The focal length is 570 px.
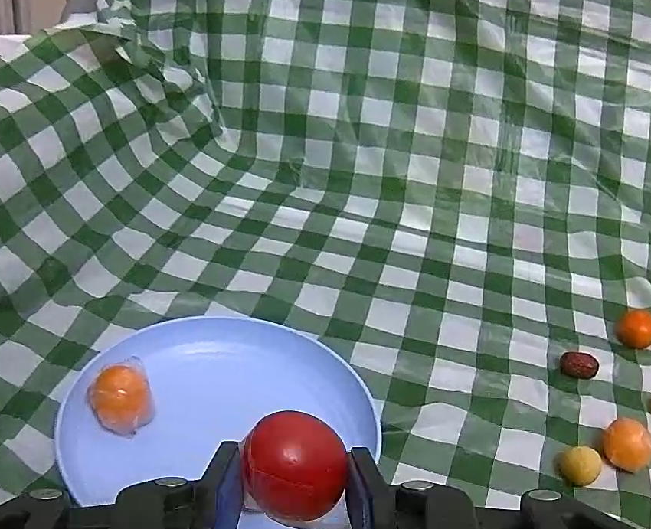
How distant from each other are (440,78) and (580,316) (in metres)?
0.301

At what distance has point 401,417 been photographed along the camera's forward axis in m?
0.374

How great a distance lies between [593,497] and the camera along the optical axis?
32.2 cm

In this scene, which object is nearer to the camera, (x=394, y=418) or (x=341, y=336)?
(x=394, y=418)

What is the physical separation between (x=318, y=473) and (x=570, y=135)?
22.33 inches

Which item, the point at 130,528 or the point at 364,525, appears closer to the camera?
the point at 130,528

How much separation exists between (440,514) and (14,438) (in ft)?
1.026

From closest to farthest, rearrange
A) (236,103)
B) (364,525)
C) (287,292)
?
(364,525), (287,292), (236,103)

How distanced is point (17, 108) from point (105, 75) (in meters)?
0.125

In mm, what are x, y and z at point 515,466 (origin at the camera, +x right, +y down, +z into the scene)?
(126, 130, 344)

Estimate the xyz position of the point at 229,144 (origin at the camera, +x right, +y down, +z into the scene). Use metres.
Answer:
(-0.113, -0.144, 0.666)

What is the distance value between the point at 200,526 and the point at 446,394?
331 mm

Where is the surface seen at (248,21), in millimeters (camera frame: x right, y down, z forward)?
(-86, -286, 625)

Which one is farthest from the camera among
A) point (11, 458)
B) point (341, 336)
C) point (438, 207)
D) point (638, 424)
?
point (438, 207)

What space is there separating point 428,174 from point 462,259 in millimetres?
114

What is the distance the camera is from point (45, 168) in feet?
1.479

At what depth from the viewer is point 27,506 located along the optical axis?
3.09 inches

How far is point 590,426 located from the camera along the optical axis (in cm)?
37.9

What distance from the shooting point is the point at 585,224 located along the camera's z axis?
570mm

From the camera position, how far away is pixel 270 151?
2.146 ft

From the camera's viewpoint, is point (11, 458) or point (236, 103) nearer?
point (11, 458)

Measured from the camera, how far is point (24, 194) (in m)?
0.426

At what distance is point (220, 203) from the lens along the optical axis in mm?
590
